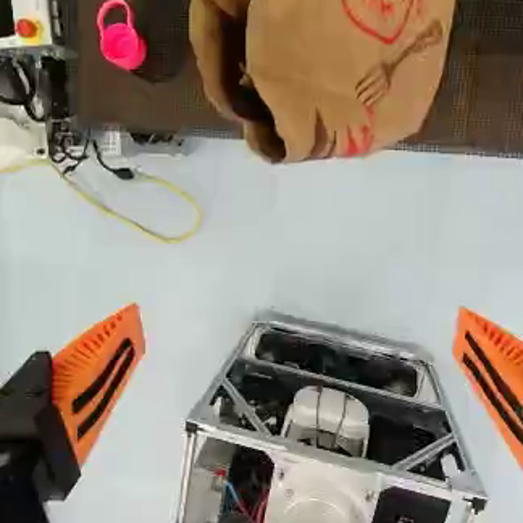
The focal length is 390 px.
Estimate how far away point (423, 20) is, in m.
0.39
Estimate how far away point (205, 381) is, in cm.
135.0
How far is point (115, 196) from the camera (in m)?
1.25
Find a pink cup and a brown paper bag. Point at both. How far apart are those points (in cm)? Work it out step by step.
Pink cup: at (125, 49), depth ~ 49.0 cm
Brown paper bag: at (322, 25), depth ~ 25.4 cm
Difference across the image ~ 25.7 cm
Depth difference = 49.0 - 25.4 = 23.6 cm
Distance = sqrt(difference across the image**2 + depth difference**2) = sqrt(25.7**2 + 23.6**2) = 34.9 cm
